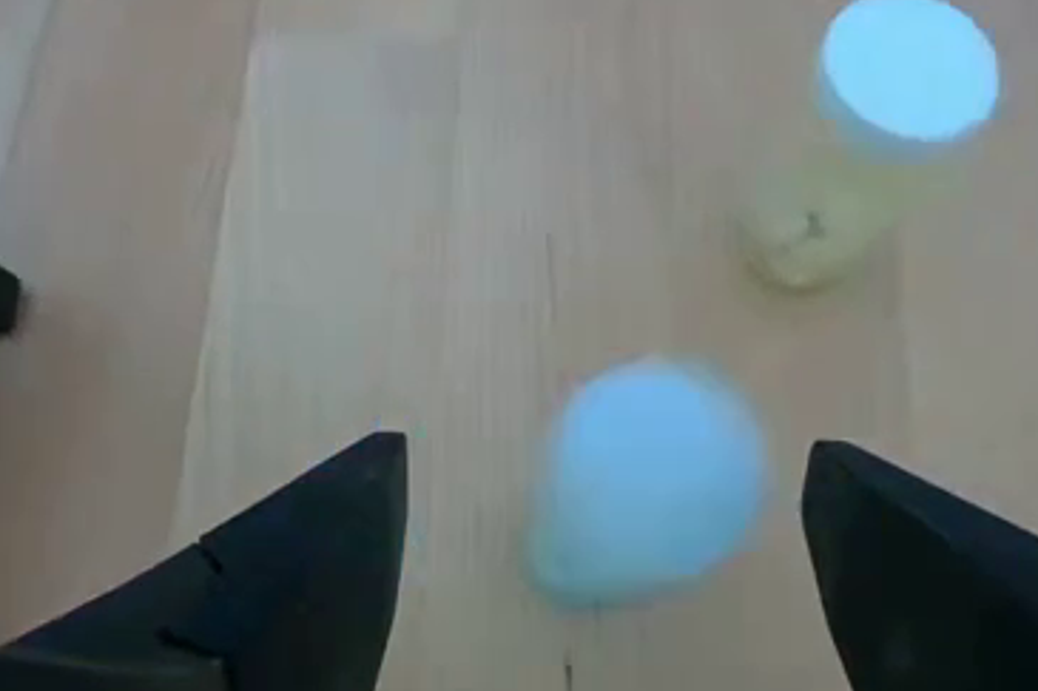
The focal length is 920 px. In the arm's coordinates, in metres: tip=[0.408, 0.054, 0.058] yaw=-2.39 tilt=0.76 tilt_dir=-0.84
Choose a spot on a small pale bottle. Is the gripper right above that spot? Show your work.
Small pale bottle: pixel (905, 61)
Where the gripper would land: (577, 560)
Offset right in the image ≈ 0.045 m
Offset up in the image ≈ 0.062 m
Image right, in the arm's axes = (cos(yaw), sin(yaw)) = (cos(-2.39), sin(-2.39)) = (-0.731, -0.683)
Image up, in the arm's axes = (-sin(yaw), cos(yaw)) = (0.683, -0.731)
Move = offset right × image right + offset up × image up = 0.045 × (-0.731, -0.683) + 0.062 × (0.683, -0.731) = (0.009, -0.076) m
New position = tip + move = (0.408, 0.054) + (0.009, -0.076) = (0.417, -0.022) m
Length of the move = √(0.009² + (-0.076)²) = 0.077 m
Lined up (within 0.02 m)? 0.077 ≥ 0.02, so no
